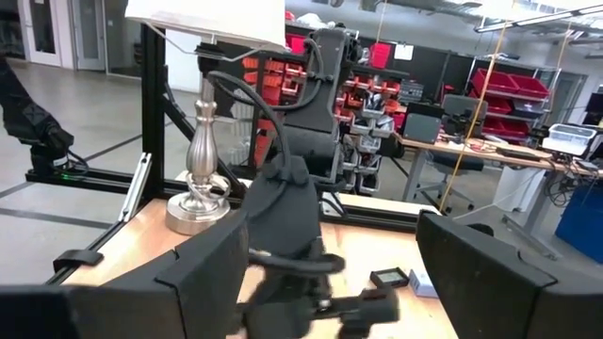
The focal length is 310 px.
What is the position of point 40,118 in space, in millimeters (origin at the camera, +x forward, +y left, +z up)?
(616, 535, 107)

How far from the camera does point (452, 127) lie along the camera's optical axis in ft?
8.153

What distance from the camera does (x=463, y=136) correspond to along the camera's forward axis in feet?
7.809

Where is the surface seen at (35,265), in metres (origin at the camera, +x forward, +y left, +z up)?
(1.445, 1.283, -0.454)

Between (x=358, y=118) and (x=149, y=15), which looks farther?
(x=358, y=118)

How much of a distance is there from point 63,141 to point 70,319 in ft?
2.593

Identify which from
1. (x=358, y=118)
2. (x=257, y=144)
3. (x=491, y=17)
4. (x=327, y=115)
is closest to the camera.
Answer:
(x=327, y=115)

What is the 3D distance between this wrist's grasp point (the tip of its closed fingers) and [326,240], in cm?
52.2

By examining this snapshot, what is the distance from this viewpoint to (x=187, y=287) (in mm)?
62

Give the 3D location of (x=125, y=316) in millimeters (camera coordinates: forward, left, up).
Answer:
(44, 26, -21)

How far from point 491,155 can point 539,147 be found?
703 millimetres

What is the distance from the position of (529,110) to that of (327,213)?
434.3 centimetres

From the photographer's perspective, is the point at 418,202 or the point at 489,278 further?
the point at 418,202

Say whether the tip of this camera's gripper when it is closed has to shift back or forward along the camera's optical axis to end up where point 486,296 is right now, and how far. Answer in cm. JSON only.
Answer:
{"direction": "back", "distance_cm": 3.9}

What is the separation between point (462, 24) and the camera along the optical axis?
4.429m

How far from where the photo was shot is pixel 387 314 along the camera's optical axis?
270 mm

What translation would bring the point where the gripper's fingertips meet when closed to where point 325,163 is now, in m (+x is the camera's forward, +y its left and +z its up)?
(0.191, -0.012, 0.026)

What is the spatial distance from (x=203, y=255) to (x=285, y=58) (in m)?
2.272

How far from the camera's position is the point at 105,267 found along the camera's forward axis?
452mm

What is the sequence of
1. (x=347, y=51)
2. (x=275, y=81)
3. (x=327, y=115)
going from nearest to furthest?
(x=327, y=115) → (x=347, y=51) → (x=275, y=81)

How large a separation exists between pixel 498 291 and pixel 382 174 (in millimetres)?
3363

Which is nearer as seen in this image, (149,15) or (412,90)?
(149,15)

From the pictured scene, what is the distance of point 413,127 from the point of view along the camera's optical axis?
2059 millimetres

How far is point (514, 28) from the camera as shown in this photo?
14.282ft

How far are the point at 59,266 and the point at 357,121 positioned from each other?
6.204ft

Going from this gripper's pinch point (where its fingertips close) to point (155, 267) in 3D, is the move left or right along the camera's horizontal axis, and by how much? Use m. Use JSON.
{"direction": "left", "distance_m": 0.042}

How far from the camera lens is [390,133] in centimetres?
210.1
